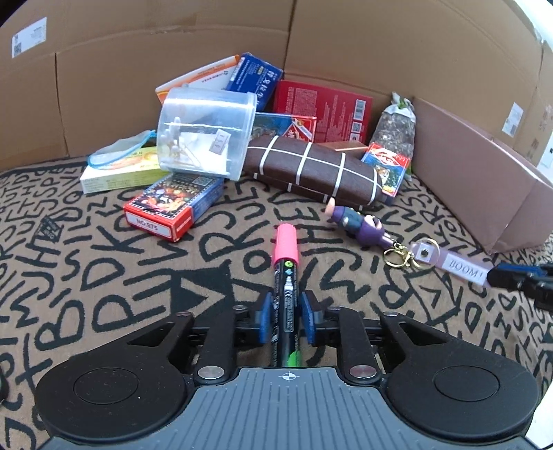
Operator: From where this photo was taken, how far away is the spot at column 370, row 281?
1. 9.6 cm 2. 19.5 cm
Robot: 2
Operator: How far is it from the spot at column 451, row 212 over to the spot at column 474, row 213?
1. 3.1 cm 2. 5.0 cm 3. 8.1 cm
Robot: 2
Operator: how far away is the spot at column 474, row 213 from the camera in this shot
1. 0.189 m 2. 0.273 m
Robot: 2
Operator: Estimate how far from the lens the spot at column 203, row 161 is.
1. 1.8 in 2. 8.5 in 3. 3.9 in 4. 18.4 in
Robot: 2
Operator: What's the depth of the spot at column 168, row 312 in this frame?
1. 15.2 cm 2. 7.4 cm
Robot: 1
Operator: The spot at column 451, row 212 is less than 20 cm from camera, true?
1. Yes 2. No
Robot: 2
